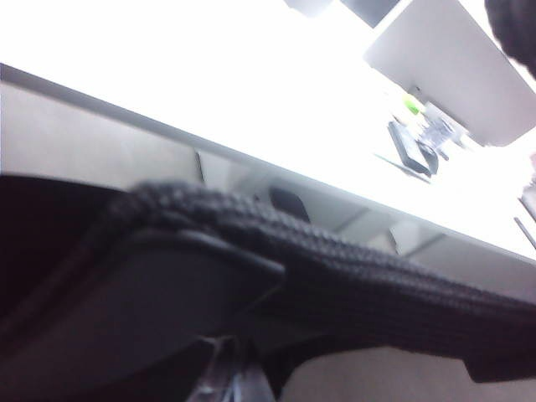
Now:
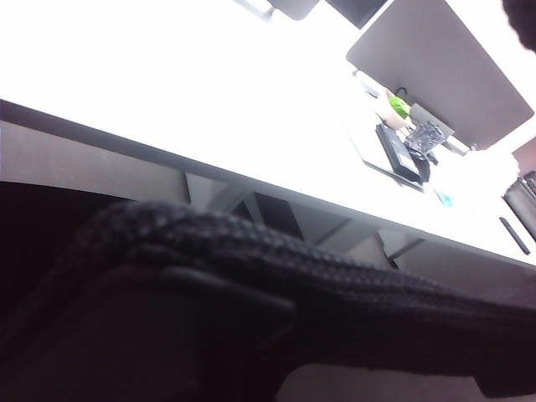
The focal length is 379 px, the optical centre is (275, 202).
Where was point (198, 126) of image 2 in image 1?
[210, 109]
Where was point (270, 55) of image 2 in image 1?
[283, 50]
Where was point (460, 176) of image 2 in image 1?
[472, 174]
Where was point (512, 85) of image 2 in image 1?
[528, 84]
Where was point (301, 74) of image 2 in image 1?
[313, 68]
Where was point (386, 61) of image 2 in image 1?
[399, 59]
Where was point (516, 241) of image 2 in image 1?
[530, 241]
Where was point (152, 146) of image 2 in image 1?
[166, 123]
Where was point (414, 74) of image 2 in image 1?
[428, 73]
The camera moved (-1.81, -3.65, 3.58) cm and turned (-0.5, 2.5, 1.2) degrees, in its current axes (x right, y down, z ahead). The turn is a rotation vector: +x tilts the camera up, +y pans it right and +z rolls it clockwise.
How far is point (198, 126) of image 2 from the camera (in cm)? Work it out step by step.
Same point in image 1: (210, 109)
Lens distortion: small
With the camera's turn undone = (210, 109) rotated by (0.5, -2.5, -1.2) degrees = (191, 106)
Parallax in y = 106 - 126 = -20 px
Pixels from centre = 106 - 202 = -96 px
Depth = (focal length · move down - pixels from centre · move ahead) / parallax = (379 · (-3.65) - (-96) · 3.58) / (-20) = (-1383.35 - (-343.68)) / (-20) = -1039.67 / (-20) = 52.0 cm
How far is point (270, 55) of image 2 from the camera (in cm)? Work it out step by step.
Same point in image 1: (283, 50)
Lens distortion: small
With the camera's turn undone = (283, 50) rotated by (0.5, -2.5, -1.2) degrees = (263, 46)
Parallax in y = 46 - 55 = -9 px, too small to triangulate
Depth ≈ 90.9 cm
